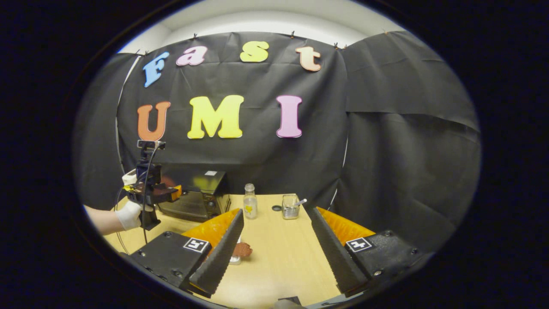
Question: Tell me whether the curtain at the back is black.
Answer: Yes, the curtain at the back is black.

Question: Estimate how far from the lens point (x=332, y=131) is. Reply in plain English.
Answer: Maybe 822 millimeters.

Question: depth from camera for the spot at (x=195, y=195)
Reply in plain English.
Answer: About 418 millimeters from the camera.

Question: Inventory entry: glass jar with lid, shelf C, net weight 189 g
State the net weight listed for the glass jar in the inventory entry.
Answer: The listed net weight is 189 g.

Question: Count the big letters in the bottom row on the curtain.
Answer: There are three letters in the bottom row.

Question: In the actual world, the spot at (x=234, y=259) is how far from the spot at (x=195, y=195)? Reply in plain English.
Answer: Best guess: 285 millimeters.

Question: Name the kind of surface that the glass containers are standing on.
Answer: A light wooden table.

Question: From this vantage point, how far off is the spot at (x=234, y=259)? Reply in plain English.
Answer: The spot at (x=234, y=259) sits about 295 millimeters away.

